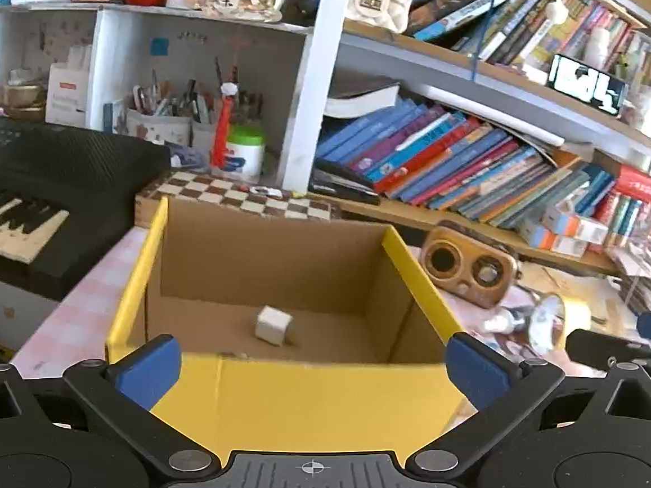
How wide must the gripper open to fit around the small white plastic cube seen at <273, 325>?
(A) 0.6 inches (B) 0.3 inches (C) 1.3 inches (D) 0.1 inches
C
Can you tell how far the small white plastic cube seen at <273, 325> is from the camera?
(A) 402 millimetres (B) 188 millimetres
A
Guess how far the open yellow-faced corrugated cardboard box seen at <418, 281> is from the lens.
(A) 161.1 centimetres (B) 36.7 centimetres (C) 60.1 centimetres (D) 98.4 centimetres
B
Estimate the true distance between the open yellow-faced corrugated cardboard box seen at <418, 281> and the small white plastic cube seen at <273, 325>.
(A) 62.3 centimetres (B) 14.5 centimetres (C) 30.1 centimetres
B
